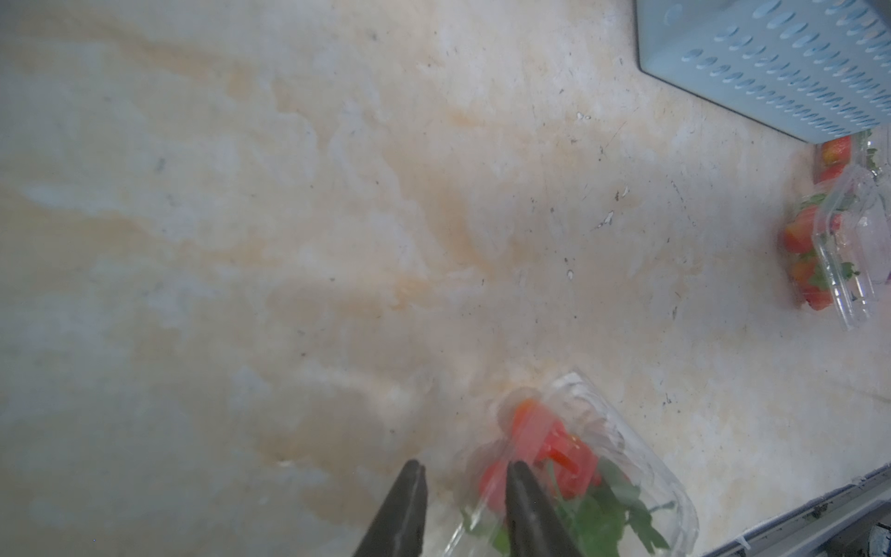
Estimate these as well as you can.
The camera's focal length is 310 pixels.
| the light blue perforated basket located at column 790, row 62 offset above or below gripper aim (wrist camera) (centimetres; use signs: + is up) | 11.5 |
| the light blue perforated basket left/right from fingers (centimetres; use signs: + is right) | 19.1 |
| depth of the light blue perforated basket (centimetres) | 17.6 |
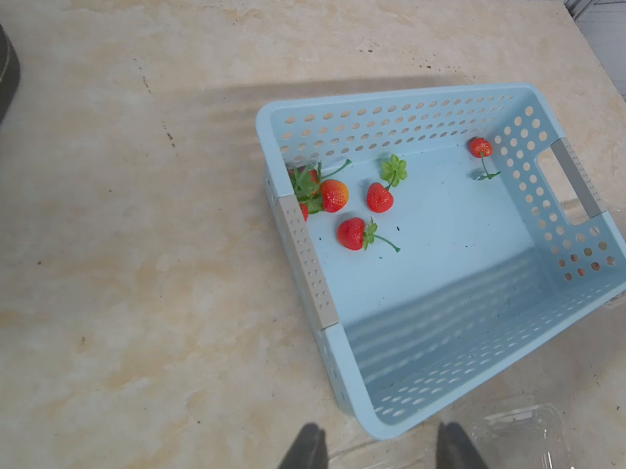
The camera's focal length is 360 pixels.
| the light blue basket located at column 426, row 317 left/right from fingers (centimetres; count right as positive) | 5.1 |
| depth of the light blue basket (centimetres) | 31.3 |
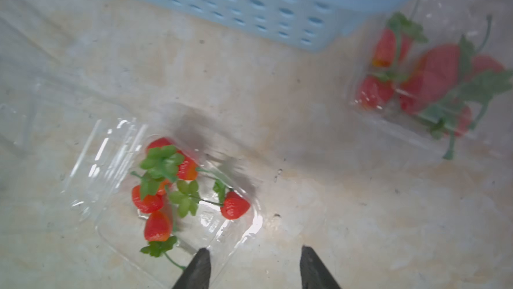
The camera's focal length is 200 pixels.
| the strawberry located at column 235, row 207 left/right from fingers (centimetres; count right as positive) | -1.7 |
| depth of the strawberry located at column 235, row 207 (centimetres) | 15.1 |
